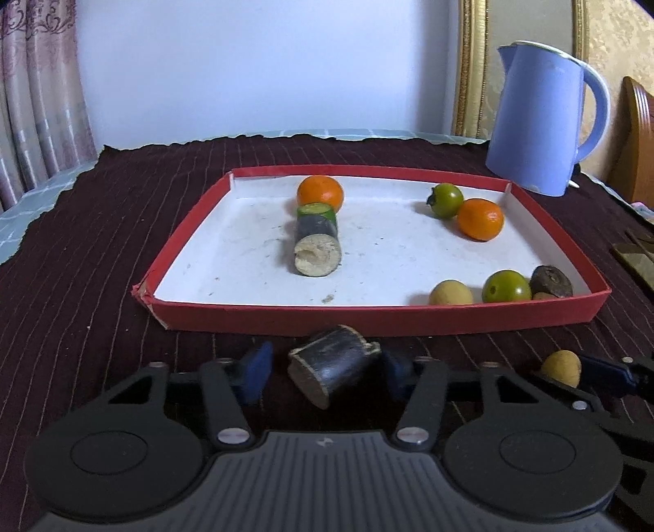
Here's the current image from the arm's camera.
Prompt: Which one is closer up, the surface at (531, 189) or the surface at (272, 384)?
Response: the surface at (272, 384)

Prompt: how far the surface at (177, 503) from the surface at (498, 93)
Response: 88.7 centimetres

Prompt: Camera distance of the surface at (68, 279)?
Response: 21.7 centimetres

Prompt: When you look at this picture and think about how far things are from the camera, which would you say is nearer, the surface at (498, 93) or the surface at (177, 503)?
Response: the surface at (177, 503)

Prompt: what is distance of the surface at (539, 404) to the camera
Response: 6.1 centimetres

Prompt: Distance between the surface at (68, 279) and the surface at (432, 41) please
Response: 91.4 centimetres

